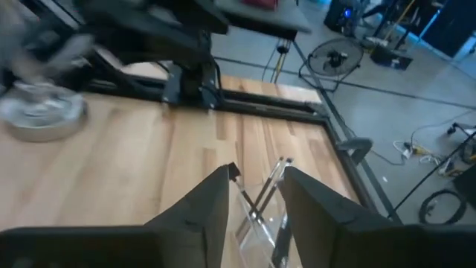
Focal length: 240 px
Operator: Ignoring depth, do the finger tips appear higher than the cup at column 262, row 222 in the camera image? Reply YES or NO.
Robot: YES.
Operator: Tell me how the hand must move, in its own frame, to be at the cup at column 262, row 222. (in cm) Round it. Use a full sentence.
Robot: Move the gripper 3 centimetres right, 22 centimetres down and 23 centimetres forward.
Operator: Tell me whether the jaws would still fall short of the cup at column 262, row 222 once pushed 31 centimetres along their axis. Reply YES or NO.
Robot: NO
